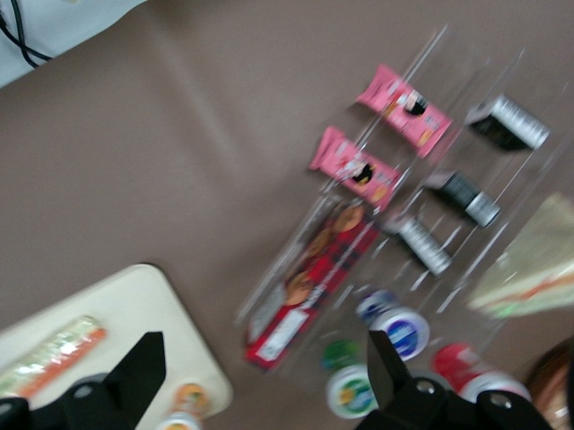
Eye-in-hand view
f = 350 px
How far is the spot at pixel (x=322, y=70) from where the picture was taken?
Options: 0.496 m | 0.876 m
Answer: 0.496 m
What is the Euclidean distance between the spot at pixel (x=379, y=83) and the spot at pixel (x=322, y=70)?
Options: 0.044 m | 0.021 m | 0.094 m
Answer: 0.094 m
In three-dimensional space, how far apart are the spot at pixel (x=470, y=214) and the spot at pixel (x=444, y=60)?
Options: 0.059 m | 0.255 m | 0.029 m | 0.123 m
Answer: 0.255 m
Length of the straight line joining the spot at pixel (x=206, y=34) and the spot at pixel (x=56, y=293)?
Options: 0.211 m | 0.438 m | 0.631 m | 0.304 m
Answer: 0.438 m
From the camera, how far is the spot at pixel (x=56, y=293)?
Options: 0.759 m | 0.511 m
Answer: 0.511 m
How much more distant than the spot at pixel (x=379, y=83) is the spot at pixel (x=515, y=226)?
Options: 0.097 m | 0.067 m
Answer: 0.097 m
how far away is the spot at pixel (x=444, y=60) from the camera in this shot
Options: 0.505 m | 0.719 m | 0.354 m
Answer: 0.505 m
